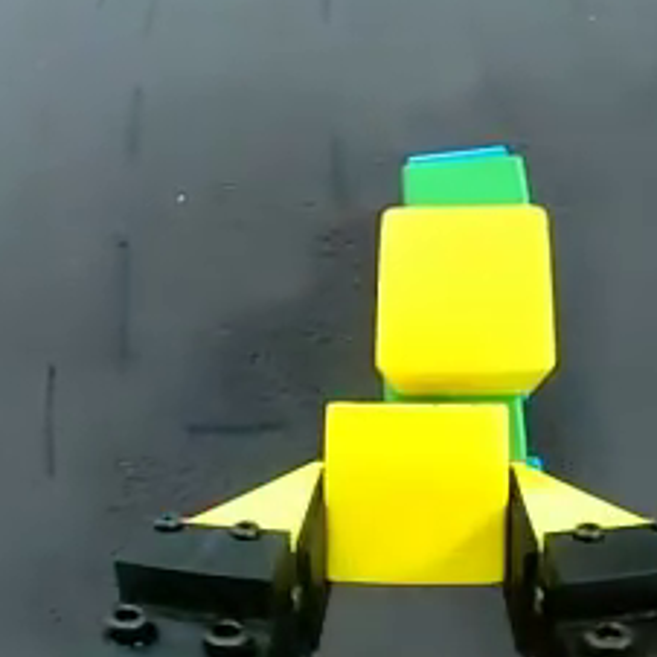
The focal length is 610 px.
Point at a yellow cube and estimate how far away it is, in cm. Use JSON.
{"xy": [466, 283], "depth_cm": 10.9}
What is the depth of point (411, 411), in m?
0.10
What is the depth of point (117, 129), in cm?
23.4
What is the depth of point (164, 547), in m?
0.07
